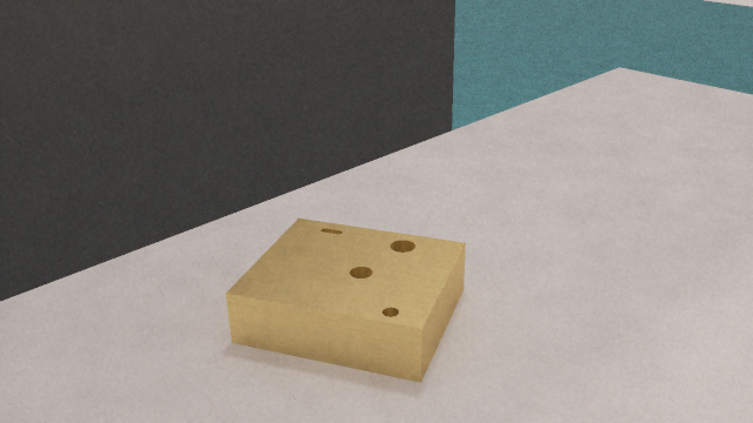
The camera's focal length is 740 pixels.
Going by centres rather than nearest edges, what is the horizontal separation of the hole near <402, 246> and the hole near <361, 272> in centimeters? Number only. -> 4.5
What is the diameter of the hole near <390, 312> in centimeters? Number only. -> 1.0
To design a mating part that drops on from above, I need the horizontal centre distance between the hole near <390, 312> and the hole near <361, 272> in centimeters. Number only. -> 5.0
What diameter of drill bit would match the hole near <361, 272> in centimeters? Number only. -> 1.5
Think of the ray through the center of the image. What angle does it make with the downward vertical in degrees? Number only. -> 64
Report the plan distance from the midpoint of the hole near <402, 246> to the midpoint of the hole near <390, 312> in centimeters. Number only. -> 8.1
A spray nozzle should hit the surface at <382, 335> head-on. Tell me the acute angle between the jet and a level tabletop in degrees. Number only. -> 0
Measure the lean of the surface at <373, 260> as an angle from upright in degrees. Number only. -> 90
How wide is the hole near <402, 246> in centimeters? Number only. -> 1.8
